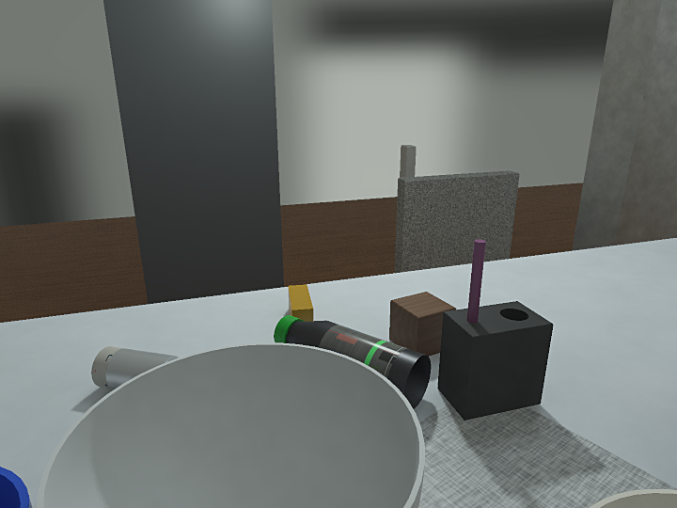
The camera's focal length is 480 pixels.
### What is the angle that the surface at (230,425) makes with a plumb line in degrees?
28

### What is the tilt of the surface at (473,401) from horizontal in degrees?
90

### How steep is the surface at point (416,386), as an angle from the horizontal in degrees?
90

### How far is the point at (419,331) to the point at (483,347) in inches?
4

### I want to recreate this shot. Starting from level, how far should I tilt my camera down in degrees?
19

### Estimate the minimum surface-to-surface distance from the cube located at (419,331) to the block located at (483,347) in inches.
2

